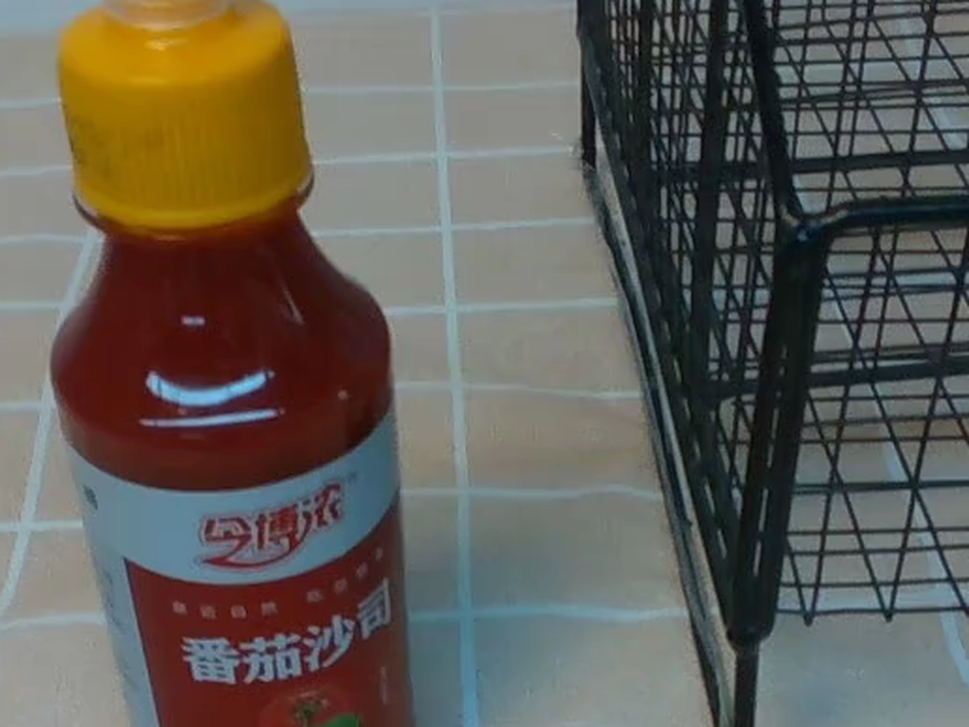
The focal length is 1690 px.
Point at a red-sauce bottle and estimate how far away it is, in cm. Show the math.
Pixel: (224, 372)
Edges: (56, 395), (391, 372)
Span in pixels = √((391 - 56)² + (395 - 372)²) = 336 px
Actual span ≈ 4.9 cm
Depth = focal length × actual span / span in pixels = 1690 × 4.9 / 336 = 24.6 cm
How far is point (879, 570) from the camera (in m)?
0.360
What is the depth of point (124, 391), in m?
0.237
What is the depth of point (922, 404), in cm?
40.6
